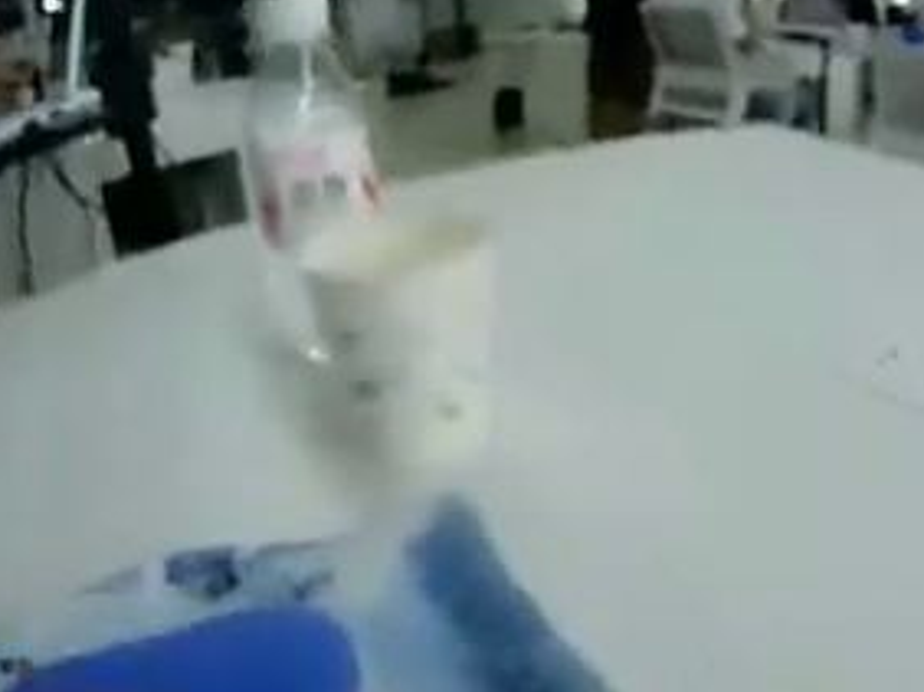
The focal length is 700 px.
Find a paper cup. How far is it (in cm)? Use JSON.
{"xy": [398, 286], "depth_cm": 21.8}
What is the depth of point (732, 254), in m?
0.430
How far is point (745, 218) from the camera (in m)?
0.497
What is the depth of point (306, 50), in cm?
27.0
